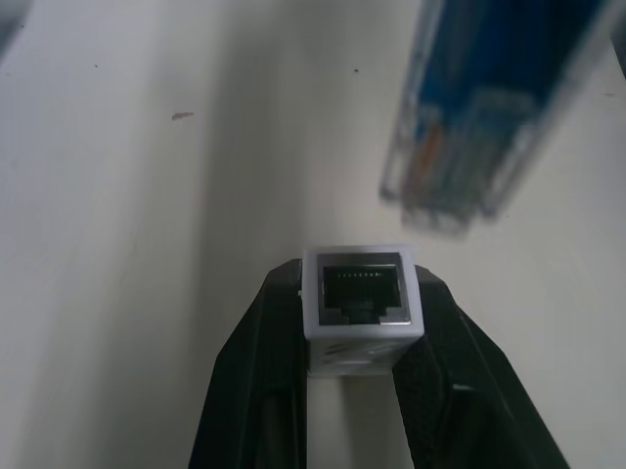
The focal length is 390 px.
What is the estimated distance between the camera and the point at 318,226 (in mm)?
111

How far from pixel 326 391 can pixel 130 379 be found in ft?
0.154

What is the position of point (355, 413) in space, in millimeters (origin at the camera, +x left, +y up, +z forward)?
(-9, -40, 86)

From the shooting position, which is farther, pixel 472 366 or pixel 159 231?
pixel 159 231

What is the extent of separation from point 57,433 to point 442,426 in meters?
0.084

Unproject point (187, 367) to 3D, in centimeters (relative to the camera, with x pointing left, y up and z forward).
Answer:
(3.1, -3.2, 9.3)

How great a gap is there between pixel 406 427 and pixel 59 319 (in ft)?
0.287

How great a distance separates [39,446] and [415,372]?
8.4 centimetres

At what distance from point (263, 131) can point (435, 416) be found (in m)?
0.097

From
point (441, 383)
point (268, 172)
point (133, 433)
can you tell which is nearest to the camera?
point (441, 383)

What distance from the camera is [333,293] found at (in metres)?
0.073

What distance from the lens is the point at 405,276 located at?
7.2 cm

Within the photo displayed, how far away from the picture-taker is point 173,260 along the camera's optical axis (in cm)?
10.6

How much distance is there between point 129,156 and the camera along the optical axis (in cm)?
12.1

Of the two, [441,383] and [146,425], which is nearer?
[441,383]

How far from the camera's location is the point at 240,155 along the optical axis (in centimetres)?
12.2

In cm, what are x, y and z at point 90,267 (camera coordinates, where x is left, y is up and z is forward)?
(6.0, -0.9, 10.4)

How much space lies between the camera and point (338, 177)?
117 millimetres

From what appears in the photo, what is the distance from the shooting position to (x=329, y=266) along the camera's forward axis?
7.4cm

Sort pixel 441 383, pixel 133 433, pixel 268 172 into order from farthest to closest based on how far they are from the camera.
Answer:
pixel 268 172 > pixel 133 433 > pixel 441 383

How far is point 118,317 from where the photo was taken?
0.098 m

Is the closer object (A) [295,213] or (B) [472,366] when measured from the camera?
(B) [472,366]
